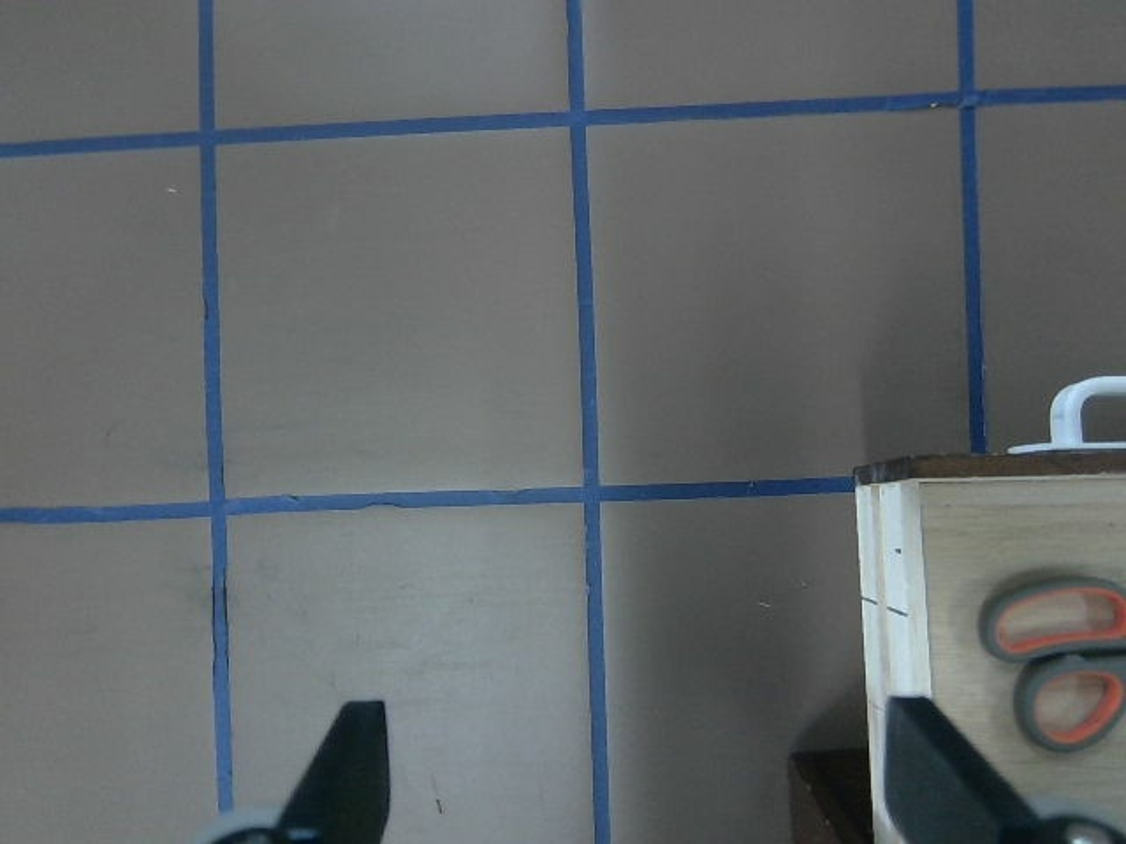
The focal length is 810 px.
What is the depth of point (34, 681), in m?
0.528
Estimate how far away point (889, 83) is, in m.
0.512
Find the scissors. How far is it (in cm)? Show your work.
Pixel: (1061, 625)
Opposite edges: (1052, 579), (1052, 749)
Apparent span = 749 − 579 = 170 px
Actual span ≈ 7.9 cm
Distance = focal length × actual span / apparent span = 810 × 7.9 / 170 = 37.6 cm
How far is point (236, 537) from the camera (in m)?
0.524
